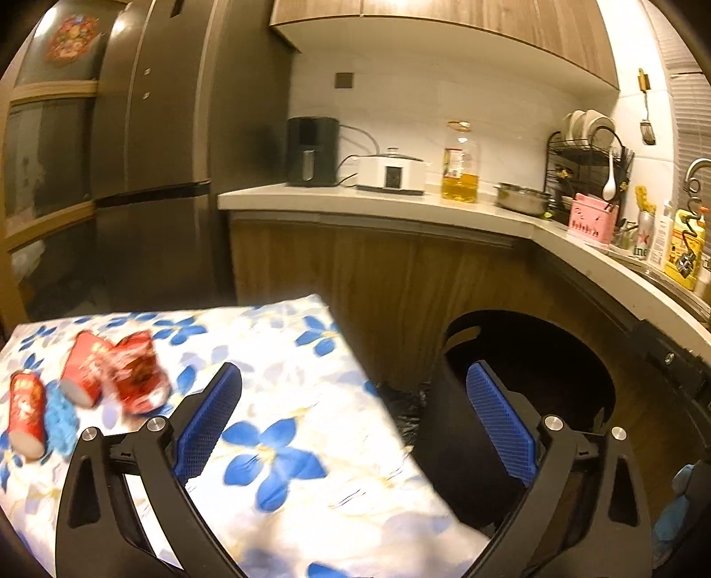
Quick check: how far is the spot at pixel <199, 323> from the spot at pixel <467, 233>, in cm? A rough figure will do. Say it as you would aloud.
Seventy centimetres
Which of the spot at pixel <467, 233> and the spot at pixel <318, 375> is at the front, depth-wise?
The spot at pixel <318, 375>
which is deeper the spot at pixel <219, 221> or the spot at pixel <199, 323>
The spot at pixel <219, 221>
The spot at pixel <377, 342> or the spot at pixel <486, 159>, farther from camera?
The spot at pixel <486, 159>
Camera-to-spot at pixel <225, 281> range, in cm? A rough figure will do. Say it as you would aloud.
Eighty-nine centimetres
